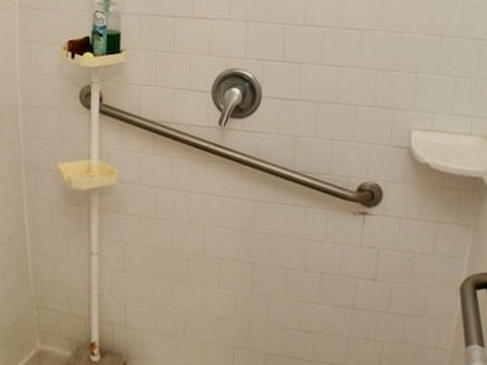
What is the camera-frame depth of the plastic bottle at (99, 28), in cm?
187.2
